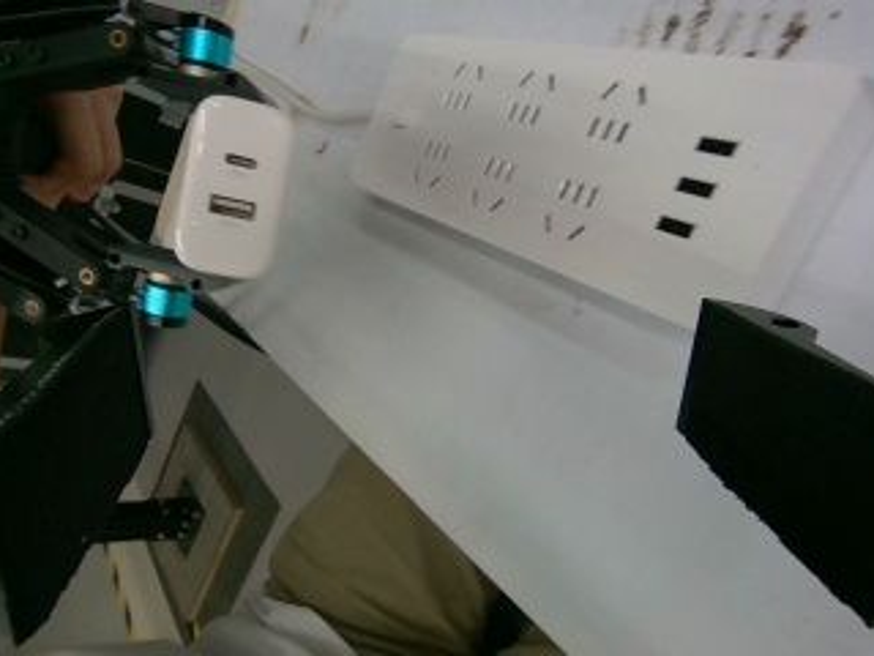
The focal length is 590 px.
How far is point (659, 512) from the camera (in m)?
0.21
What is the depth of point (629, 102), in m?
0.21
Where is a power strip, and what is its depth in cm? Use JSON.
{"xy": [643, 168], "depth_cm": 20.6}
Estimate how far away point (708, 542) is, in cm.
19.8
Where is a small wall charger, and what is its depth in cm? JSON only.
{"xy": [219, 211], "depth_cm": 16.8}
